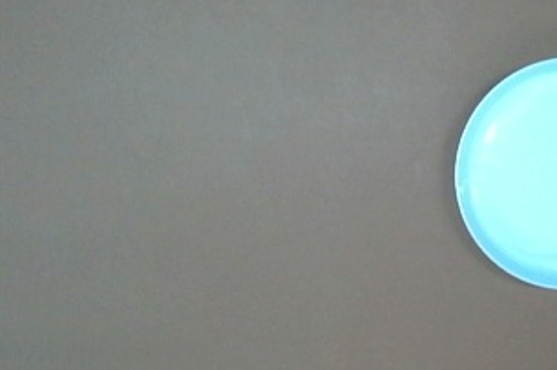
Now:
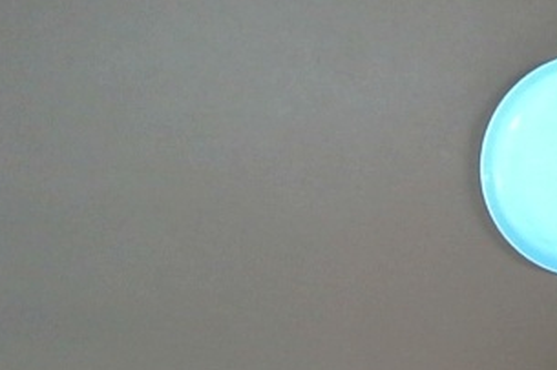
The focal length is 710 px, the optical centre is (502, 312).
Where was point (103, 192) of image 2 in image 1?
[72, 224]
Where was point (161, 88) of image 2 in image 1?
[126, 115]
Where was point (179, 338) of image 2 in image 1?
out of view
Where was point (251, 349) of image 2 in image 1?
out of view
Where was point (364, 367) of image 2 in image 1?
out of view
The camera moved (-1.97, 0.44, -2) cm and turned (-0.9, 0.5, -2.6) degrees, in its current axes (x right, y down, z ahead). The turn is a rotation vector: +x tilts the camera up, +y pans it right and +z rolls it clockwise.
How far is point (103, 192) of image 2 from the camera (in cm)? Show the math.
In image 1: (72, 224)
Lens distortion: small
Corrected for the turn = (72, 224) rotated by (0.9, -0.5, 2.6) degrees = (67, 192)
Shift in x = 67 − 103 = -36 px
Pixels from centre = 67 − 502 = -435 px
Depth = (focal length × move right − pixels from centre × move ahead) / shift = (710 × (-1.97) − (-435) × (-2)) / (-36) = (-1398.7 − 870) / (-36) = -2268.7 / (-36) = 63.0 cm
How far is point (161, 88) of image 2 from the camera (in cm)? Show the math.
In image 1: (126, 115)
Lens distortion: small
Corrected for the turn = (126, 115) rotated by (0.9, -0.5, 2.6) degrees = (126, 85)
Shift in x = 126 − 161 = -35 px
Pixels from centre = 126 − 502 = -376 px
Depth = (focal length × move right − pixels from centre × move ahead) / shift = (710 × (-1.97) − (-376) × (-2)) / (-35) = (-1398.7 − 752) / (-35) = -2150.7 / (-35) = 61.4 cm
